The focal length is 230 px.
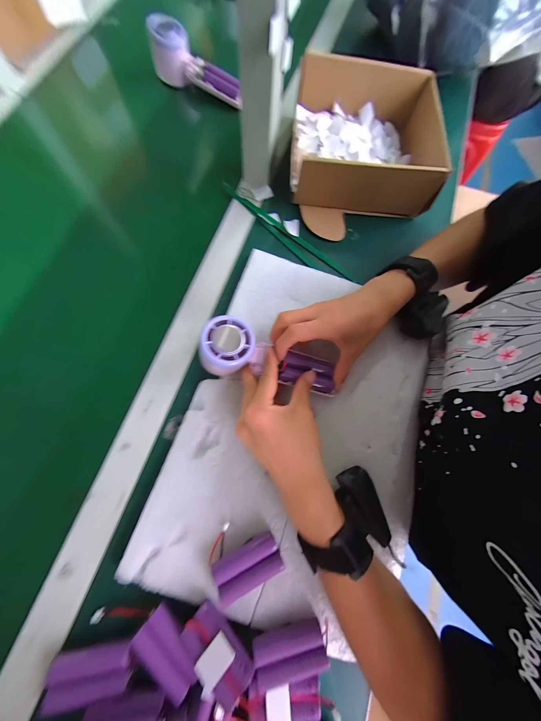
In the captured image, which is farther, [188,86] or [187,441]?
[188,86]

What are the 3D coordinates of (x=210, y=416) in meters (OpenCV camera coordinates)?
(-0.071, 0.065, 0.276)

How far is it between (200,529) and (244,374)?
168mm

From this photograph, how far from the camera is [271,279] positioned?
1.053 ft

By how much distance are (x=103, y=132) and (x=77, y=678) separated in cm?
86.8

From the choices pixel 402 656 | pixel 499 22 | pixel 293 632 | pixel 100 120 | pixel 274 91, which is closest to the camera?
pixel 402 656

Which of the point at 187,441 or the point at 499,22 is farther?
the point at 499,22

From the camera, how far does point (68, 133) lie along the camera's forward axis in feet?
1.58

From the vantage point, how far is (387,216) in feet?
1.23

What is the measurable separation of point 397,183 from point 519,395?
1.010 ft

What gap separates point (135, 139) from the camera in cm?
54.7

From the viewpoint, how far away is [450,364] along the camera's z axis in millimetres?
237

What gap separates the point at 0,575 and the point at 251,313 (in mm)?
492

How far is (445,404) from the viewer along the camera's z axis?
0.749 ft

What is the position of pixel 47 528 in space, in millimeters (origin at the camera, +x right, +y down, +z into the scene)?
(-361, 273, 379)

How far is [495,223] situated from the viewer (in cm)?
27.3

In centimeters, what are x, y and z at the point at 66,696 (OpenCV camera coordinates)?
(-17.5, 28.8, 20.1)

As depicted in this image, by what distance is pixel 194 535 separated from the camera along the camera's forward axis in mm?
244

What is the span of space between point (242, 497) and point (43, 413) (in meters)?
0.48

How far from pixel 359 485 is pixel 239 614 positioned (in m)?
0.17

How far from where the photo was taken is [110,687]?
0.679 ft

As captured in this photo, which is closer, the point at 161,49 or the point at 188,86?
the point at 161,49

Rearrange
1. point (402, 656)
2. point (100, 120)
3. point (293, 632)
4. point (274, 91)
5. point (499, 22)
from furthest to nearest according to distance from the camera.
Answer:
point (100, 120) > point (499, 22) > point (274, 91) > point (293, 632) > point (402, 656)
